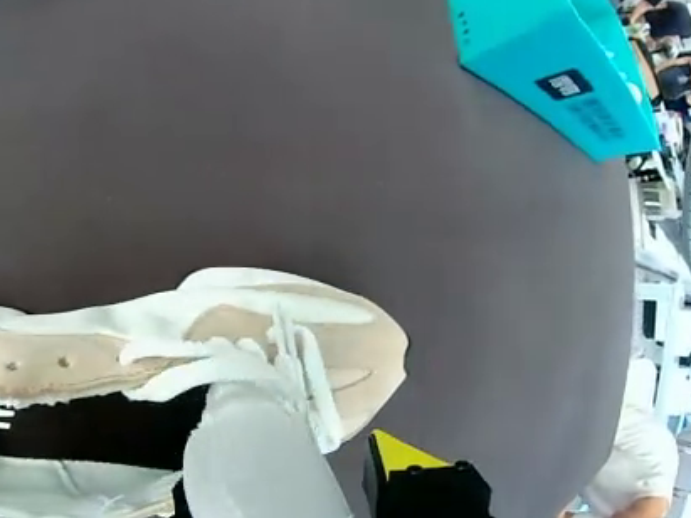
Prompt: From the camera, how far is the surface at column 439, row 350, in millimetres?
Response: Roughly 272 millimetres

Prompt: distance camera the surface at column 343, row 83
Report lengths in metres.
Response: Roughly 0.24 metres

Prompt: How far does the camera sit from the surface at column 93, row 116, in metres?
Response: Roughly 0.15 metres

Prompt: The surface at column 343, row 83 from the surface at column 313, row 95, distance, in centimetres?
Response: Roughly 3 centimetres

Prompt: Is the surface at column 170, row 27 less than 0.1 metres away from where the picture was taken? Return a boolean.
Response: False

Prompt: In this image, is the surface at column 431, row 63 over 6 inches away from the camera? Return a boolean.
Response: True

